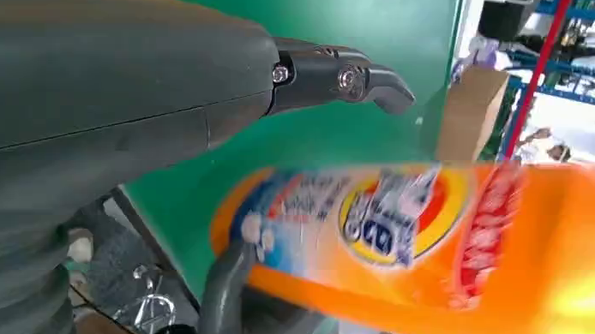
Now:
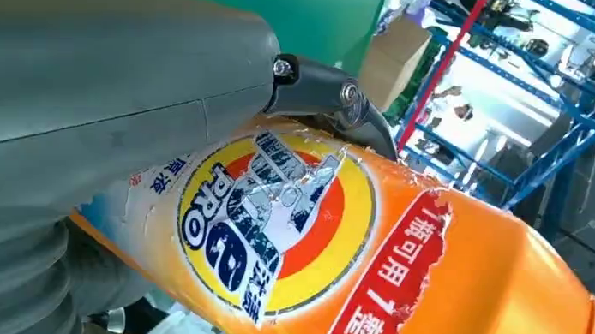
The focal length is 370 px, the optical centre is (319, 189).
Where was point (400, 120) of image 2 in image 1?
hidden
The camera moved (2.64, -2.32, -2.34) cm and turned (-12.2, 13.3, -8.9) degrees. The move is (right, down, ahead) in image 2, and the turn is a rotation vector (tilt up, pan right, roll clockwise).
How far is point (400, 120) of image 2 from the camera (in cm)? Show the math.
Same point in image 1: hidden, so can't triangulate
Depth ≈ 310.6 cm
